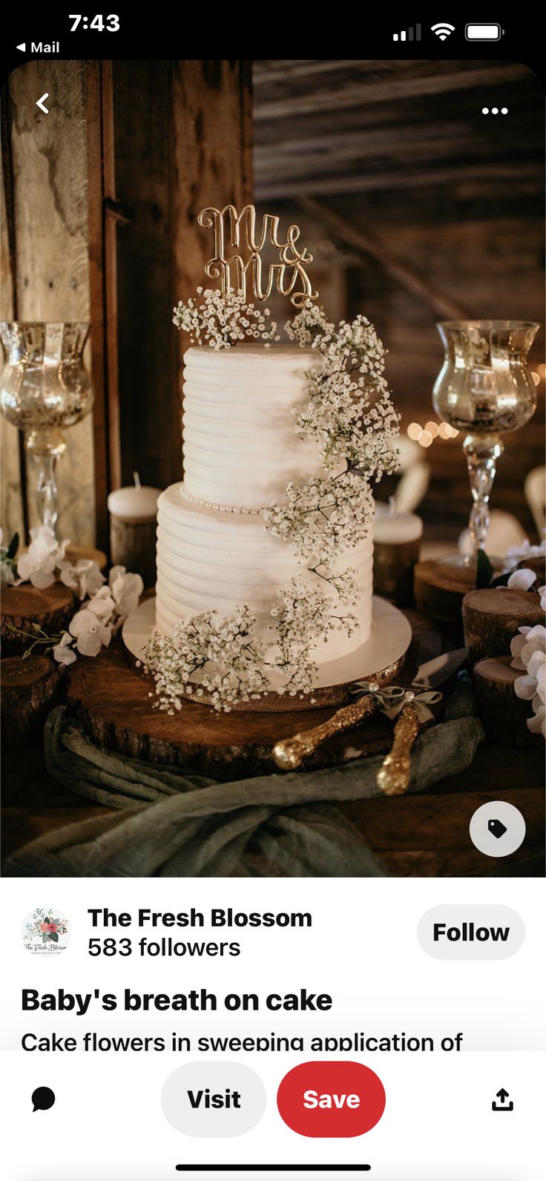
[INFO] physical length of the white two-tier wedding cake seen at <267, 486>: 0.5 m
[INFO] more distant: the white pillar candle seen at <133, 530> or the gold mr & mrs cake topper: the white pillar candle
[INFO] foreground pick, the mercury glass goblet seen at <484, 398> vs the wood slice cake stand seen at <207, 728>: the wood slice cake stand
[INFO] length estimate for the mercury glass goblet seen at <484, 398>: 0.3 m
